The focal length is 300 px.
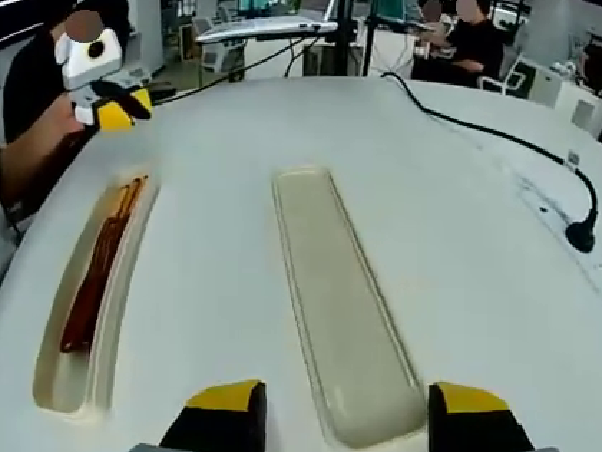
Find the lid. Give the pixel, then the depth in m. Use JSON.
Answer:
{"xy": [338, 307], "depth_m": 0.179}

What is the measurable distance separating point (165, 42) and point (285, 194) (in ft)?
18.223

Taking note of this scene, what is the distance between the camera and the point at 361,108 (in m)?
0.439

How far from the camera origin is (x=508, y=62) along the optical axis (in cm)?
184.1

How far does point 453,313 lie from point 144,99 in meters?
0.343

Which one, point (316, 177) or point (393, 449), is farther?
point (316, 177)

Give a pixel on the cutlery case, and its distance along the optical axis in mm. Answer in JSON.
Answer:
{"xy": [88, 293], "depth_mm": 175}

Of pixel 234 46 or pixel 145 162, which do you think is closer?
pixel 145 162

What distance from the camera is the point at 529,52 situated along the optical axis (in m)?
3.090

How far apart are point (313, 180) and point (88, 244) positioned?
212mm

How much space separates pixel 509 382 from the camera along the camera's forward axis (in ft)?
0.425

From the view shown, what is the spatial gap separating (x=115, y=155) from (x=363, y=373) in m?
0.393

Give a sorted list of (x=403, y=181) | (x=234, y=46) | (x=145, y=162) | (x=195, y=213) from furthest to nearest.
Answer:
(x=234, y=46)
(x=145, y=162)
(x=403, y=181)
(x=195, y=213)

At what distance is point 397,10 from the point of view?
1.309m

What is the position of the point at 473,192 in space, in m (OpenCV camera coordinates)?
(0.174, -0.037, 0.273)

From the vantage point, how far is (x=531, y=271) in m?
0.192

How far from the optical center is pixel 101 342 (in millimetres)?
140

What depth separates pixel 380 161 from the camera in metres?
0.312

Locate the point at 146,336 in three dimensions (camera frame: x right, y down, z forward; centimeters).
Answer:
(-9.9, 6.6, 16.4)
